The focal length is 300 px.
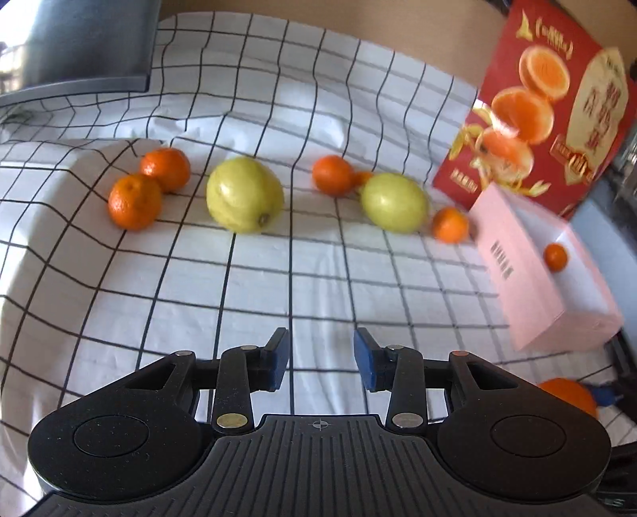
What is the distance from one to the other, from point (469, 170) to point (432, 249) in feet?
0.508

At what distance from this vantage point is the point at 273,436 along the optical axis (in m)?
0.055

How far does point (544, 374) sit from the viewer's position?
220mm

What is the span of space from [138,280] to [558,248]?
0.510m

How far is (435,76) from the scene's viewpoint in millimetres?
327

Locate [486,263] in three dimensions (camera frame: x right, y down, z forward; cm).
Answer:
(19.2, 0.2, 30.4)

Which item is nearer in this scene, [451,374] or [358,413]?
[451,374]

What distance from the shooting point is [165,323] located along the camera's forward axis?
17.0cm

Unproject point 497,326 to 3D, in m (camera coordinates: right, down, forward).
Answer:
(0.174, 0.063, 0.247)

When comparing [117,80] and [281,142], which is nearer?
[117,80]

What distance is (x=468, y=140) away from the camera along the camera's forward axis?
0.340m

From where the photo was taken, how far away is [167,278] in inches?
7.58

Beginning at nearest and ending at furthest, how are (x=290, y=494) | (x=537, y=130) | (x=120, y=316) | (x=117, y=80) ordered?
(x=290, y=494)
(x=120, y=316)
(x=117, y=80)
(x=537, y=130)

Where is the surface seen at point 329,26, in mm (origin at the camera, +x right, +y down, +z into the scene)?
(14, -293, 285)

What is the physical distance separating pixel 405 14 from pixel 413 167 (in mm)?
217

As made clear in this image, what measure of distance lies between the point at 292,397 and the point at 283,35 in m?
0.386

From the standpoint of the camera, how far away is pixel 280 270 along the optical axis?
22.6 centimetres

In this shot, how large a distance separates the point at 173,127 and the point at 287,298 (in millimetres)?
235

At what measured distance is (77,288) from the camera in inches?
6.22

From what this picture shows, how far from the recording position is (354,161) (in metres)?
0.336

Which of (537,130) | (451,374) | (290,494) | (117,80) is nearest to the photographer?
(290,494)

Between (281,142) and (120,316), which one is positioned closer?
(120,316)

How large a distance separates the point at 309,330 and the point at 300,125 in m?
0.231
